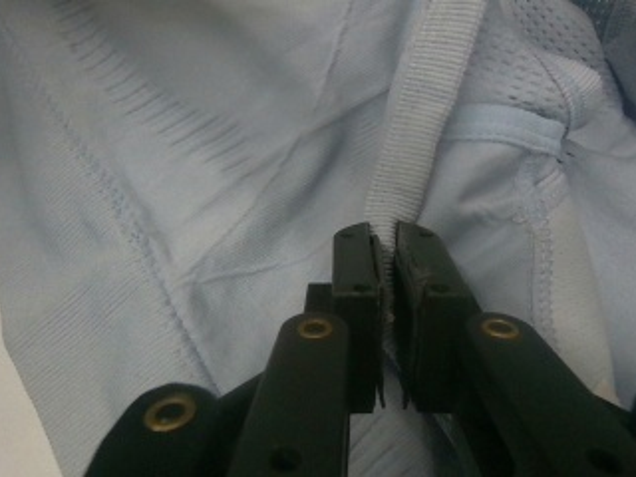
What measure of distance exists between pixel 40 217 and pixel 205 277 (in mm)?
68

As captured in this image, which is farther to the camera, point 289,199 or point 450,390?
point 289,199

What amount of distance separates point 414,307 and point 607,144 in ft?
0.423

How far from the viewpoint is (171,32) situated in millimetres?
154

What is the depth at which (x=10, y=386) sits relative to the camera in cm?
14.2

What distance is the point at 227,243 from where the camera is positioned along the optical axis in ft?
0.448

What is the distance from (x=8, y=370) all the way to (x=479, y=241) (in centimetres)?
15.2

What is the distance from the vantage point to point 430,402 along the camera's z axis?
3.07 inches

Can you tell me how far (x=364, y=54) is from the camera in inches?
5.65

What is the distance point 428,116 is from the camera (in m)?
0.111

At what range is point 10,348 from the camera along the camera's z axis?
0.464ft

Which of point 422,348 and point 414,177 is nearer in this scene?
point 422,348

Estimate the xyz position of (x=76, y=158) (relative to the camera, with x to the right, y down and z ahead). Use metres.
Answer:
(-0.084, -0.028, 0.154)

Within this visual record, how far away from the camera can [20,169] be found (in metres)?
0.164

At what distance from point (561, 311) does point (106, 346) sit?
12.7 centimetres

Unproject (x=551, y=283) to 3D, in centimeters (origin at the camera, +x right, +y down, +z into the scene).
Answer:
(5.5, 1.1, 9.9)

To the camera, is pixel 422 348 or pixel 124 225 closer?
pixel 422 348
